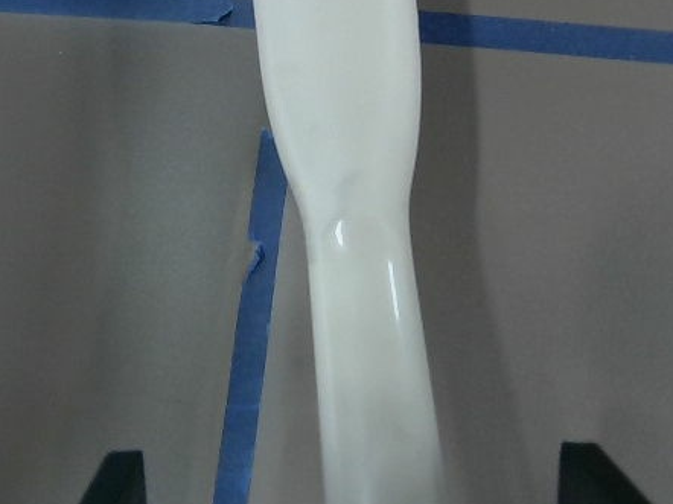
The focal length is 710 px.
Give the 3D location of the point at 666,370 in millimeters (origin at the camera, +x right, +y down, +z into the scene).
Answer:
(93, 33, 208)

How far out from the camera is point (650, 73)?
0.696 ft

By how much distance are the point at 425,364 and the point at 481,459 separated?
5.8 centimetres

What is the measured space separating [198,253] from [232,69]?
0.06 meters

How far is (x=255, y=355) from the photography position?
0.21 meters

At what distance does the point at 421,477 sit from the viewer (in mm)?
159

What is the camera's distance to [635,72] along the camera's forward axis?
0.21 meters

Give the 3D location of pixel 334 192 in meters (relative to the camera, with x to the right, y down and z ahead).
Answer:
(-0.001, -0.014, 0.163)

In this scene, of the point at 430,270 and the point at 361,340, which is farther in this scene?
the point at 430,270

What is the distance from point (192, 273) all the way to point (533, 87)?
0.381ft

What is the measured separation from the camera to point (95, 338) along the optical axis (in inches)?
8.35

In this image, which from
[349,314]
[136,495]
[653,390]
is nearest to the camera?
[136,495]

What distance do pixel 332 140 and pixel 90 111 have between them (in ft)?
0.31

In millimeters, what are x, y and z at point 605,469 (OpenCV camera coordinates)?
(50, 40, 137)

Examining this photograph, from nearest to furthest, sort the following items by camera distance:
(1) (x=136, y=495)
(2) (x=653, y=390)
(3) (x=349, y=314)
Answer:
(1) (x=136, y=495), (3) (x=349, y=314), (2) (x=653, y=390)

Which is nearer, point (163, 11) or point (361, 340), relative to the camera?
point (361, 340)

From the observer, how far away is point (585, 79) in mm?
212

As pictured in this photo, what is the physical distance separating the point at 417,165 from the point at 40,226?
0.385 feet

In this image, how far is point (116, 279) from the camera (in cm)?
21.3

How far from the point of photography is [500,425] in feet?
0.68

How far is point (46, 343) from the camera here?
213 mm

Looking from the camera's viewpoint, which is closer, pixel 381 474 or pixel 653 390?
pixel 381 474

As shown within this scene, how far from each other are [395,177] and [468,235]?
0.05 metres
